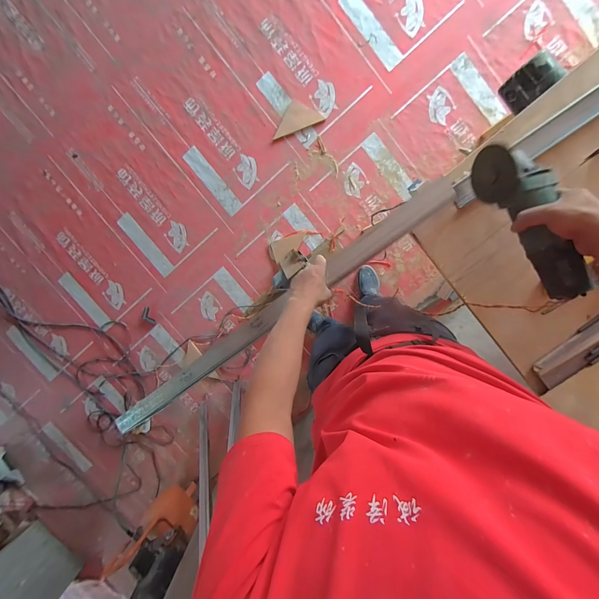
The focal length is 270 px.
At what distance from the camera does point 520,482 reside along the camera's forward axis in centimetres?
20.0

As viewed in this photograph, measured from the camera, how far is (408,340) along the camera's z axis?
48.1cm

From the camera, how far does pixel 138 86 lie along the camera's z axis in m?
1.38

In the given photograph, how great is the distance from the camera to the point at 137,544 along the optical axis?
4.423ft

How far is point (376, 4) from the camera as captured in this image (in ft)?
4.24

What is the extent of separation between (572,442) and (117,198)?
1.88 meters

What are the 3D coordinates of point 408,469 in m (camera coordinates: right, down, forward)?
(0.093, 0.145, 0.234)

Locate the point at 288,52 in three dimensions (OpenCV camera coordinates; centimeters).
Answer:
(-5.4, -120.5, 134.0)

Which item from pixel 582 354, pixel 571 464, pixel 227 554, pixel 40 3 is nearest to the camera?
pixel 571 464

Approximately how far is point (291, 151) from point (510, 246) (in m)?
1.17

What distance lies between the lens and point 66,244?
5.140 feet

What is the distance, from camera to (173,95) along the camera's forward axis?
1.39 metres

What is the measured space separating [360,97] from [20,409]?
2.82m

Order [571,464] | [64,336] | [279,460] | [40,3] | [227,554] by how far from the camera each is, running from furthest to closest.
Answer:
[64,336] → [40,3] → [279,460] → [227,554] → [571,464]

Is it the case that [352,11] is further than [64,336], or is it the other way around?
[64,336]

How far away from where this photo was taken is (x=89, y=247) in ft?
5.23

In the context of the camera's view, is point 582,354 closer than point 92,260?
Yes

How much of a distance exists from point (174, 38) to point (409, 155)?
1285 millimetres

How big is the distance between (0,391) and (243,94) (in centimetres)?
229.7

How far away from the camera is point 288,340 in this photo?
1.607 feet

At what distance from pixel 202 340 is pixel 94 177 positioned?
1061 mm

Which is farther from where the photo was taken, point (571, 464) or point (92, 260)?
point (92, 260)

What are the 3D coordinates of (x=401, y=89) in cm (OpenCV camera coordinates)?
(50.4, -103.5, 135.1)
